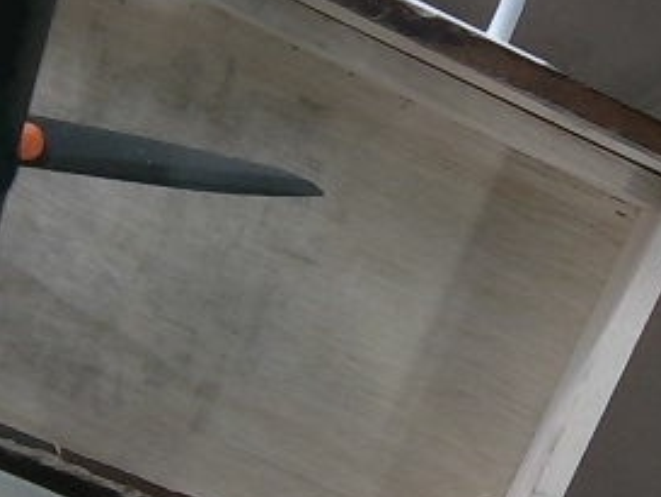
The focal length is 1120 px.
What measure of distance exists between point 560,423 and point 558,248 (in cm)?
6.7

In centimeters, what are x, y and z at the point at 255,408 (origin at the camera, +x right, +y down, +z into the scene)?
(-2.6, 5.6, 40.0)

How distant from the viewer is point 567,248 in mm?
387

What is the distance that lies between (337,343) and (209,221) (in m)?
0.06

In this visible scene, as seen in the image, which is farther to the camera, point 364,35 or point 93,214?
point 93,214

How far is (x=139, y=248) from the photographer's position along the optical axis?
0.40m

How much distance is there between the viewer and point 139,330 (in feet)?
1.32

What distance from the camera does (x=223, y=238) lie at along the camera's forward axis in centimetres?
39.9

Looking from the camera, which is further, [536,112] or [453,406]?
[453,406]

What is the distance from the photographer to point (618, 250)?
0.39 m

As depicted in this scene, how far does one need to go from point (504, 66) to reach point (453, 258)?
3.46 inches

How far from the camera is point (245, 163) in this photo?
0.39 m

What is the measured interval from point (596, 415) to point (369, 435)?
8.9cm

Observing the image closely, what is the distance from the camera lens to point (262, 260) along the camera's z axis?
39.8 cm

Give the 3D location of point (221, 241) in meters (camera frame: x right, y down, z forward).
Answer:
(-0.037, -0.002, 0.399)

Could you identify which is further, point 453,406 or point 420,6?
point 453,406

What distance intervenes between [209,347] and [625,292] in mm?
147

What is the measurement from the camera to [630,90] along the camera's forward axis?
490mm

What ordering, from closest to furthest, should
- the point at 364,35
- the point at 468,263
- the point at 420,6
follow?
the point at 420,6 → the point at 364,35 → the point at 468,263

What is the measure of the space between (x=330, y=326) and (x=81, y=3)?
5.36 inches

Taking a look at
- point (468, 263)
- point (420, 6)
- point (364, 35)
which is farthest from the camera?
point (468, 263)

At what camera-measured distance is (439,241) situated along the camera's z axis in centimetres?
39.1

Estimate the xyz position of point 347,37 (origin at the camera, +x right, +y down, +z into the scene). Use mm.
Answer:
(6, -64, 353)
